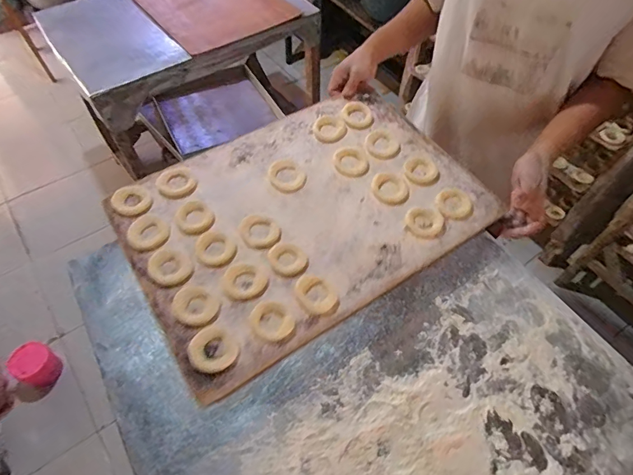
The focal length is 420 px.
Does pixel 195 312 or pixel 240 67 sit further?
pixel 240 67

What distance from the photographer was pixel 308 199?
2.472ft

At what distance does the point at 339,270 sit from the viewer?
67.2 centimetres

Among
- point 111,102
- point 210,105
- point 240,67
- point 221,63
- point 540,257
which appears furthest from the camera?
point 240,67

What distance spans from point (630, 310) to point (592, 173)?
0.559 metres

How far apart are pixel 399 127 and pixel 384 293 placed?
0.373 metres

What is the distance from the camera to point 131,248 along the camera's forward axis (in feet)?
2.252

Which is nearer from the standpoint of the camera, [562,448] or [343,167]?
[562,448]

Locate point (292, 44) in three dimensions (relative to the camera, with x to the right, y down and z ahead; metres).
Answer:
(-0.146, -1.153, 2.496)

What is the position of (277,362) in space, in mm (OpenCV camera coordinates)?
(-56, 178, 597)

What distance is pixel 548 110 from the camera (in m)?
0.807

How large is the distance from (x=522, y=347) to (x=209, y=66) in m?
1.278

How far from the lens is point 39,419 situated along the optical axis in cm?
141.7

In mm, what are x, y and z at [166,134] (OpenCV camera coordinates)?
(-694, -476, 1935)

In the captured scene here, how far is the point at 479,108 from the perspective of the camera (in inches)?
33.91

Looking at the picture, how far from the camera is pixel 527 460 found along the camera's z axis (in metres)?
0.528

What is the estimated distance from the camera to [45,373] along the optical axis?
1452 millimetres

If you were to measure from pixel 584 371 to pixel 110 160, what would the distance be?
2102mm

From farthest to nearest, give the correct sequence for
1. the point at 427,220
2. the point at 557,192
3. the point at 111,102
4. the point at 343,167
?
the point at 557,192, the point at 111,102, the point at 343,167, the point at 427,220

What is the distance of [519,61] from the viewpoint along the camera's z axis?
0.762 metres

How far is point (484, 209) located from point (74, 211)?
6.155 ft

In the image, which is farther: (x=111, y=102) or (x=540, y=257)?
(x=540, y=257)

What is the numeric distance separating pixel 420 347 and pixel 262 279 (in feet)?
0.857
